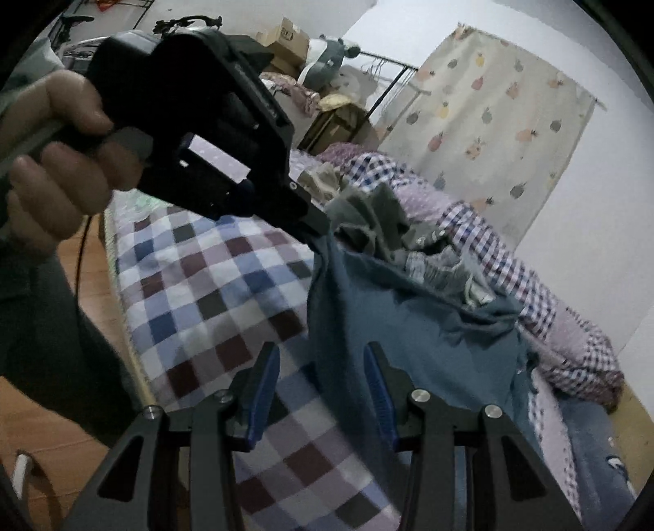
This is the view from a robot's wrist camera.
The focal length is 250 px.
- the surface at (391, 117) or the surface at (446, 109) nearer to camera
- The surface at (446, 109).
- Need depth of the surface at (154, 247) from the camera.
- 22.4 centimeters.
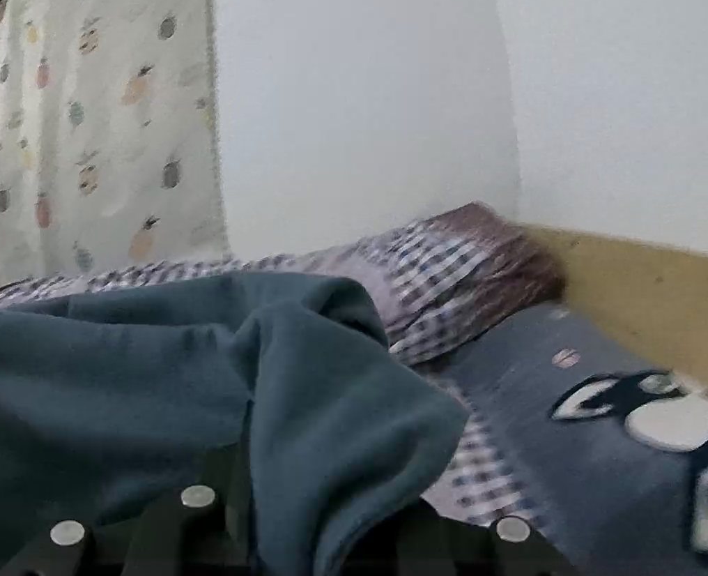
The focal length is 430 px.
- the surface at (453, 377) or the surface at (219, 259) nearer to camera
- The surface at (453, 377).
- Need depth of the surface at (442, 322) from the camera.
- 106.4 centimeters.
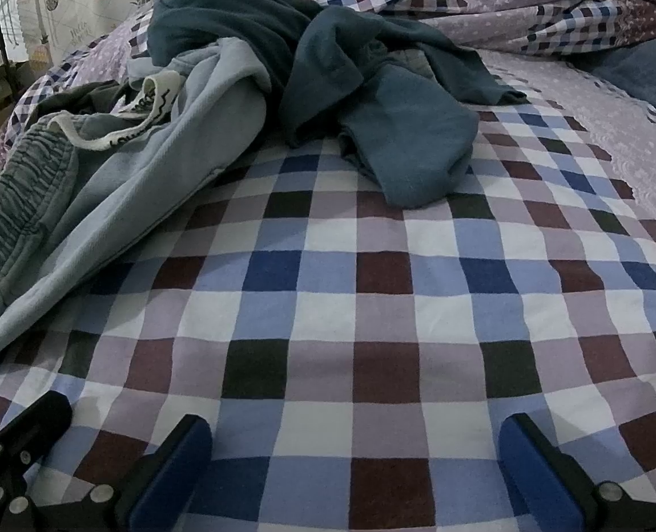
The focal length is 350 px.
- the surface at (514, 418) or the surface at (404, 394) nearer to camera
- The surface at (514, 418).
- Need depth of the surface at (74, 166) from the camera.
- 22.2 centimeters.
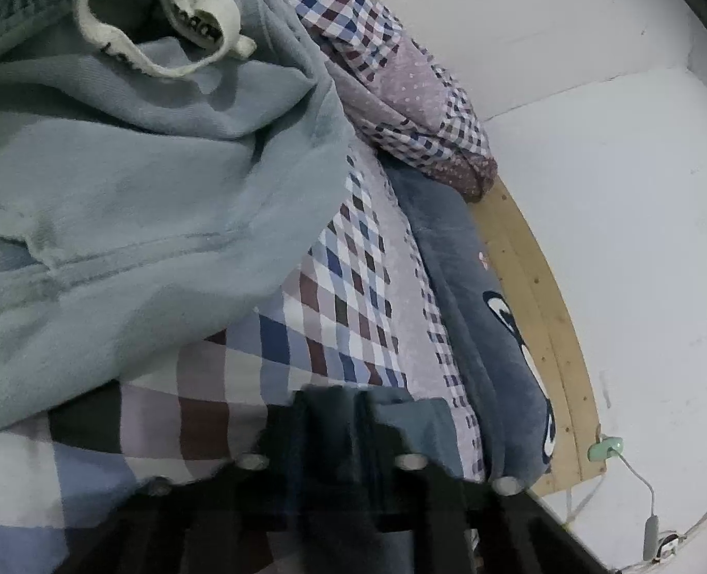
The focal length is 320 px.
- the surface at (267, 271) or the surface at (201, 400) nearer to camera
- The surface at (201, 400).
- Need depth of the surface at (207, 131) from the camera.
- 12.7 centimeters.
